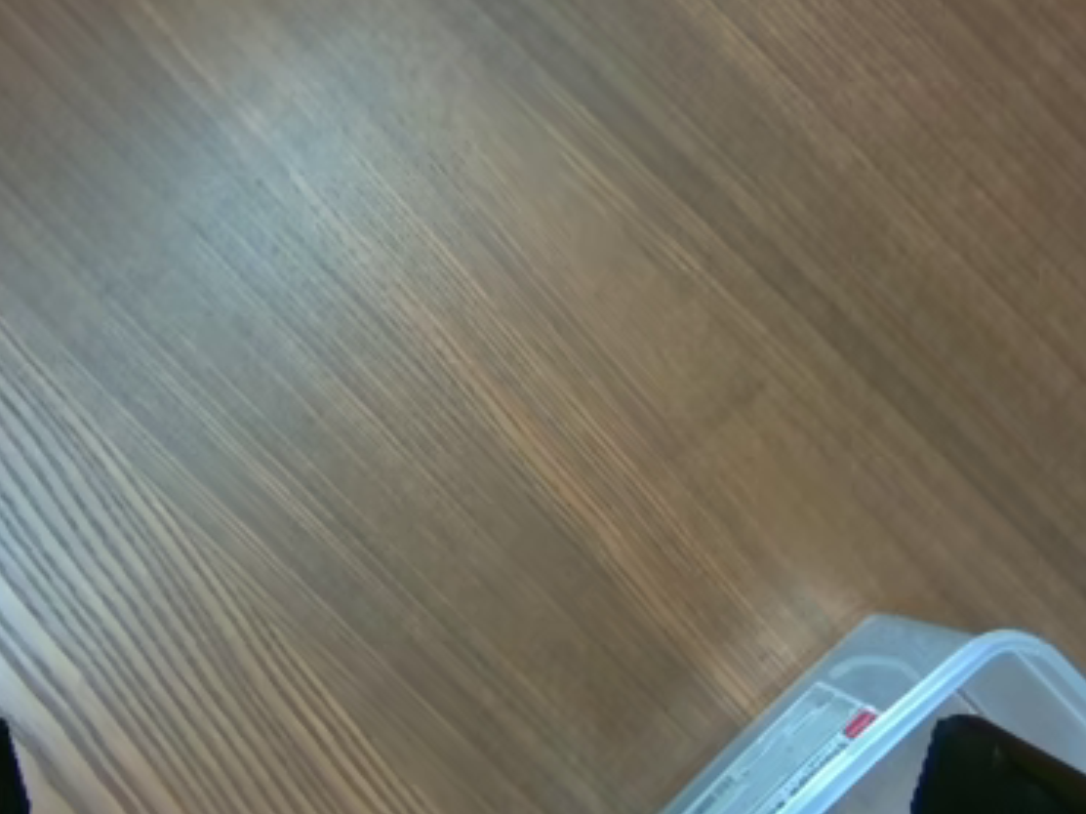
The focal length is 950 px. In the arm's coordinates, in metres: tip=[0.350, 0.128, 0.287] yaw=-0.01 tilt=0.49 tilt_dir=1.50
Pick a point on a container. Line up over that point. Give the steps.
Container: at (818, 789)
Going straight down, the gripper lands at: (453, 526)
Offset right in the image ≈ 0.118 m
Offset up in the image ≈ -0.077 m
Image right, in the arm's axes = (cos(yaw), sin(yaw)) = (cos(-0.01), sin(-0.01)) = (1.000, -0.010)
Image up, in the arm's axes = (-sin(yaw), cos(yaw)) = (0.010, 1.000)
Move = offset right · image right + offset up · image up = 0.118 · (1.000, -0.010) + (-0.077) · (0.010, 1.000) = (0.117, -0.078) m
New position = tip + move = (0.350, 0.128) + (0.117, -0.078) = (0.467, 0.050) m
Distance to move = √(0.117² + (-0.078)²) = 0.141 m
Lined up to begin with (within 0.02 m)? 0.141 ≥ 0.02, so no
